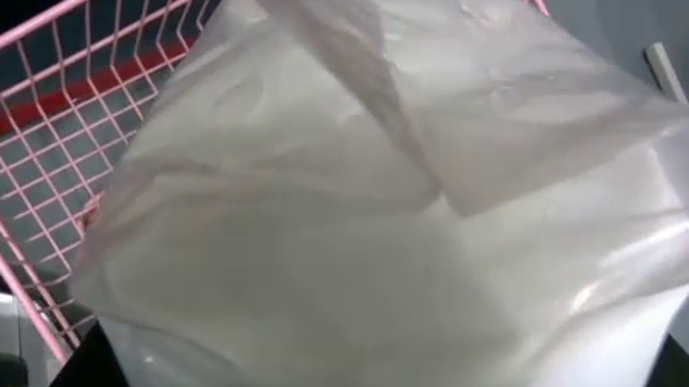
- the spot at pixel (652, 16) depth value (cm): 150
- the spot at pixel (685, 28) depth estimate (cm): 154
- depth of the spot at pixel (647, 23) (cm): 149
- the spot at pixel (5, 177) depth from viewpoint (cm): 92
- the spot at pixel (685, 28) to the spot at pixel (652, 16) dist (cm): 12
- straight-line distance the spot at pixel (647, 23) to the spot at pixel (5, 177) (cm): 164
